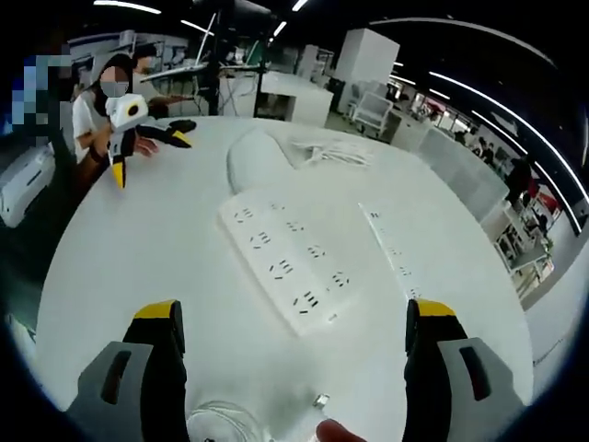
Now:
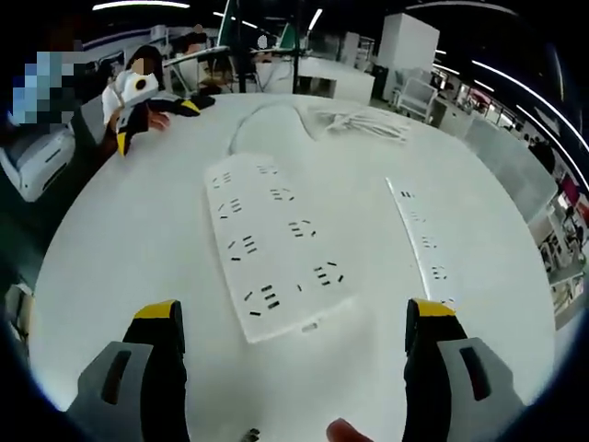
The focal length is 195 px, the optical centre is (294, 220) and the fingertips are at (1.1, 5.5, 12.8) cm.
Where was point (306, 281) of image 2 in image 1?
[330, 285]
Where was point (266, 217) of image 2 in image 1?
[290, 245]
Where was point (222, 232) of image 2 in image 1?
[259, 259]
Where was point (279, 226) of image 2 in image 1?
[301, 251]
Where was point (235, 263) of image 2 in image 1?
[278, 281]
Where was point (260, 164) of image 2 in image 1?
[270, 200]
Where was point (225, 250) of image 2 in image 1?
[266, 272]
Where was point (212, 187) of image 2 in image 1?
[234, 221]
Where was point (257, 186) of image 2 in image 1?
[275, 221]
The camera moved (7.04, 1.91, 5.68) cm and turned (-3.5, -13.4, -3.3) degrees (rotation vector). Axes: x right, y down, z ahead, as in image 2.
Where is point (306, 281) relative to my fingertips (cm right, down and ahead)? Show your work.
Match in image 1: (330, 285)
Lens distortion: small
Without the rotation = (330, 285) rotated by (3.5, 13.4, 3.3) degrees = (375, 280)
Shift in x = 375 - 306 = 69 px
Pixels from centre = 375 - 294 = 81 px
Depth = (focal length * move right - pixels from centre * move ahead) / shift = (195 * 7.04 - 81 * 5.68) / 69 = (1372.8 - 460.08) / 69 = 912.72 / 69 = 13.2 cm
Right of the camera ≈ 0.8 cm
Down from the camera ≈ 4.3 cm
From the fingertips = (right, down, depth) - fingertips = (0.8, 4.3, 13.2) - (1.1, 5.5, 12.8) = (-0.3, -1.2, 0.4) cm
If I closed now, would that point be between the fingertips? maybe
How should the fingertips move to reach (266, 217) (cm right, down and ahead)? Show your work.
Match in image 1: (290, 245)
Lens distortion: small
Without the rotation = (290, 245) rotated by (3.5, 13.4, 3.3) degrees = (335, 234)
Shift in x = 335 - 266 = 69 px
Pixels from centre = 335 - 294 = 41 px
Depth = (focal length * move right - pixels from centre * move ahead) / shift = (195 * 7.04 - 41 * 5.68) / 69 = (1372.8 - 232.88) / 69 = 1139.92 / 69 = 16.5 cm
Right of the camera = (x - centre x) * depth / focal length = (266 - 294) * 16.5 / 195 = -2.4 cm
Down from the camera = (y - centre y) * depth / focal length = (217 - 220) * 16.5 / 195 = -0.3 cm
From the fingertips = (right, down, depth) - fingertips = (-2.4, -0.3, 16.5) - (1.1, 5.5, 12.8) = (-3.5, -5.8, 3.7) cm
If I closed now, would that point be between the fingertips? no
